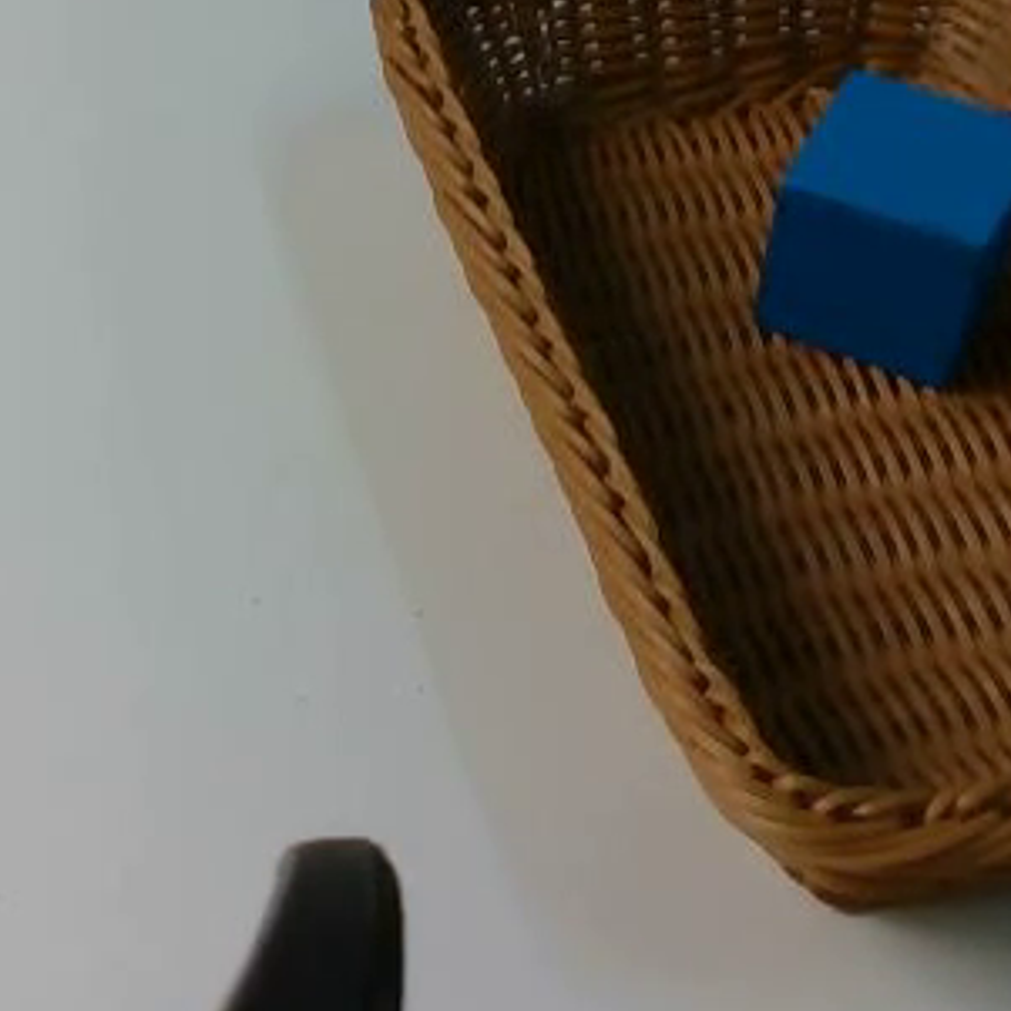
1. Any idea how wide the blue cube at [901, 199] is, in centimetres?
5.3
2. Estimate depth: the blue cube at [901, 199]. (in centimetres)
49.7
